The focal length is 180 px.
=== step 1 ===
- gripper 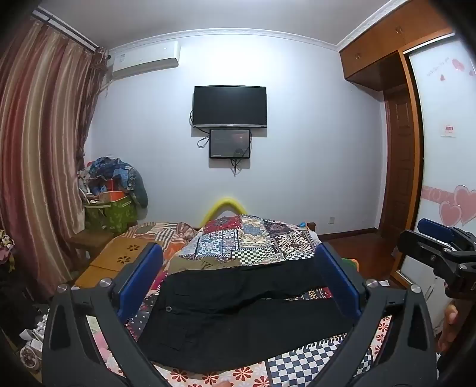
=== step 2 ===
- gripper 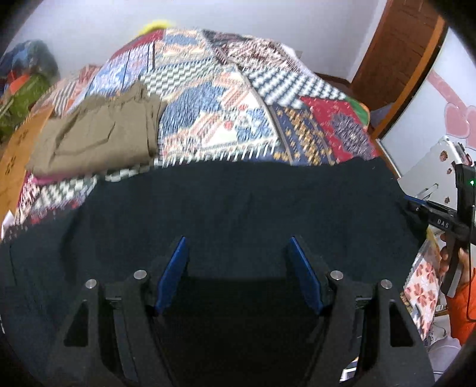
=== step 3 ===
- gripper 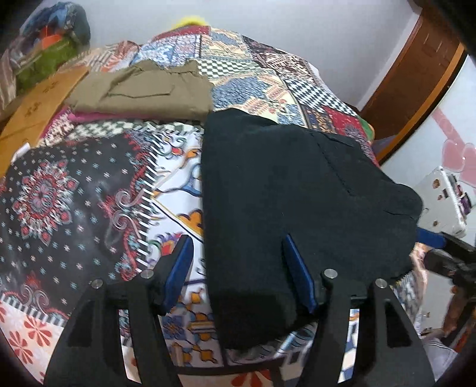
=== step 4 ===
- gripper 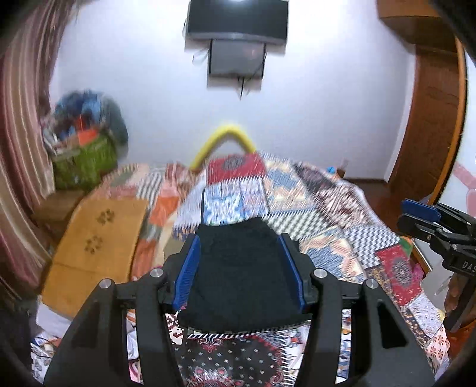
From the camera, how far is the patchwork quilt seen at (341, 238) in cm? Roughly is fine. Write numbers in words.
forty-five centimetres
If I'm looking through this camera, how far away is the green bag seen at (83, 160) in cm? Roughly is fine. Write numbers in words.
ninety-two centimetres
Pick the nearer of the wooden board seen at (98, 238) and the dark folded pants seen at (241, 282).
the dark folded pants
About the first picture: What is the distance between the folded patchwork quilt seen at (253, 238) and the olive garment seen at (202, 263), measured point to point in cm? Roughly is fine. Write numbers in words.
thirty-six centimetres
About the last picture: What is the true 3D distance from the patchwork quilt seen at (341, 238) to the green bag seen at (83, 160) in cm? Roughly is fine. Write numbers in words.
one hundred forty-nine centimetres
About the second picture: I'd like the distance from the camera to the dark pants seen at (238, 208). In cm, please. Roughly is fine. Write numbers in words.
fifteen centimetres
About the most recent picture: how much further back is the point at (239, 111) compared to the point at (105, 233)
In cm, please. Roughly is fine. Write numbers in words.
eighty-four centimetres
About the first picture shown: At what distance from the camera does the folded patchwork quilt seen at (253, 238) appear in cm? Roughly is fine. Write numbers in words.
ninety-six centimetres
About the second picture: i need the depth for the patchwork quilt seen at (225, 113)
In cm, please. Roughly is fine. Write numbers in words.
twenty-five centimetres
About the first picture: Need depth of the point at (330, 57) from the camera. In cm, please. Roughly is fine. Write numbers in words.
one hundred sixty-four centimetres
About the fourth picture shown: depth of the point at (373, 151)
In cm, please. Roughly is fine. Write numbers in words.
one hundred sixty-eight centimetres
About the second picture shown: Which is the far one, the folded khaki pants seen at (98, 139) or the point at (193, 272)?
the folded khaki pants seen at (98, 139)
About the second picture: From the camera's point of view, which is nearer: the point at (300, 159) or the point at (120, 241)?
the point at (120, 241)
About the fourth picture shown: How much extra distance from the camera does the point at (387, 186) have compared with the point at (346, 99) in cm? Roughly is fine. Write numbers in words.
fifty-two centimetres
